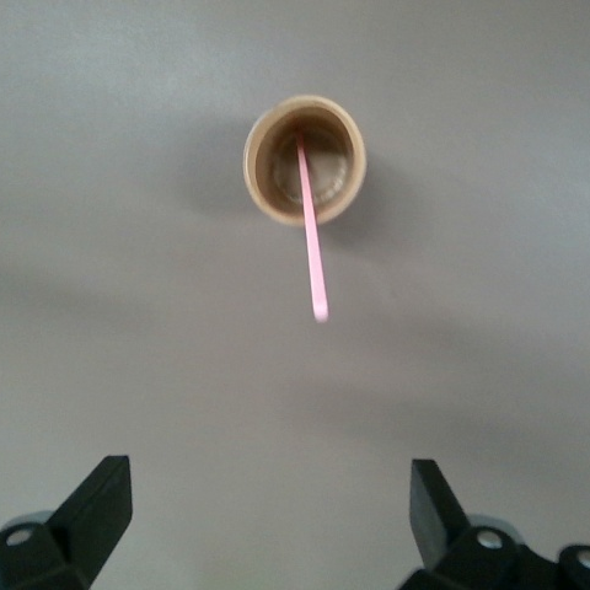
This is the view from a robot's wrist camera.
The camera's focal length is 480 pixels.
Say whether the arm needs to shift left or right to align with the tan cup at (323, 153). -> right
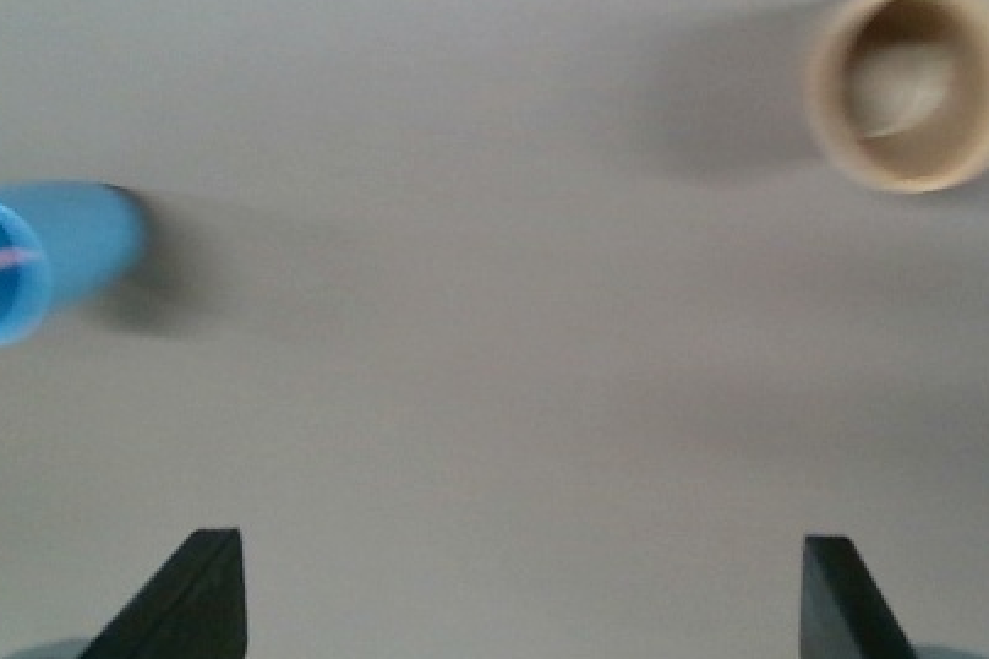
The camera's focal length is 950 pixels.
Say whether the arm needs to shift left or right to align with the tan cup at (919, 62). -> right
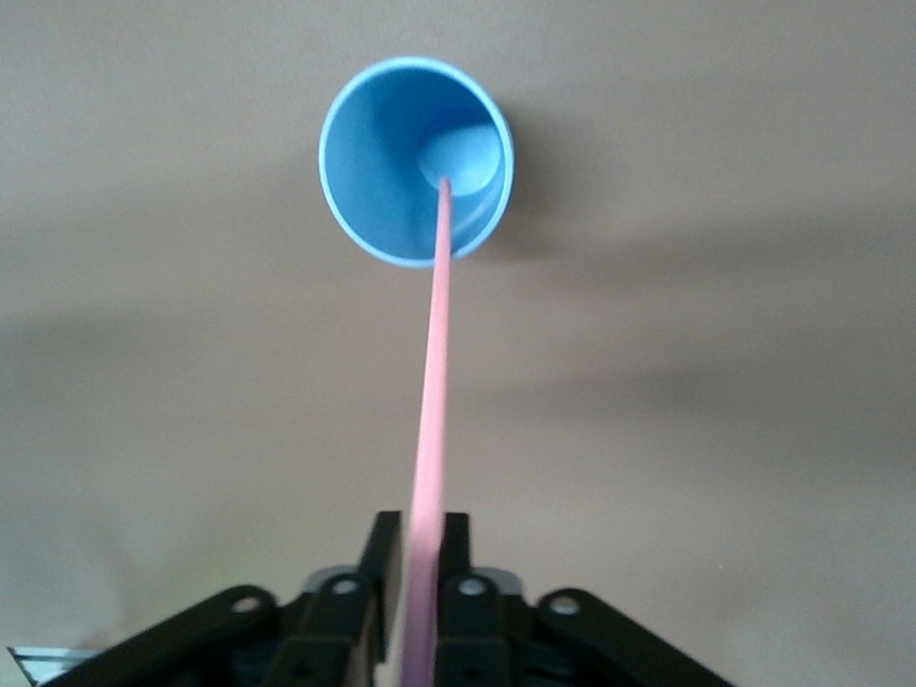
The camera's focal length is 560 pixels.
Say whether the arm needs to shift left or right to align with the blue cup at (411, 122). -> left
